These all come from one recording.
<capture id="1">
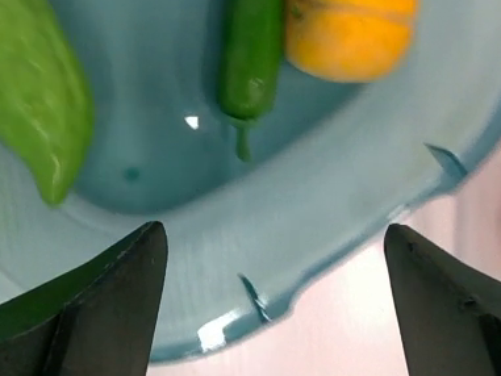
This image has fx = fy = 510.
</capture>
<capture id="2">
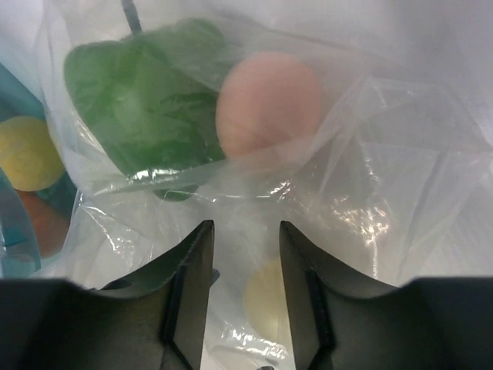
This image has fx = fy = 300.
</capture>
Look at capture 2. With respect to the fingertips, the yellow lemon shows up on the left side of the frame.
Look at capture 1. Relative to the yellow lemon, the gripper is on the left.
